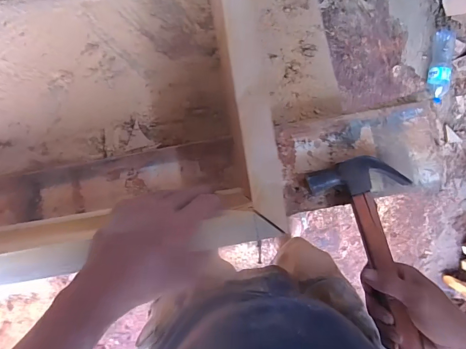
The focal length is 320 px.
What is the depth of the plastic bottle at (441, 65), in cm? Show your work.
Endpoints: (445, 27), (435, 102)
Actual size: about 28.9 cm
Apparent size = sqrt((445 - 435)^2 + (102 - 27)^2) = 76 px
Depth = focal length * actual size / apparent size = 320 * 28.9 / 76 = 121.7 cm
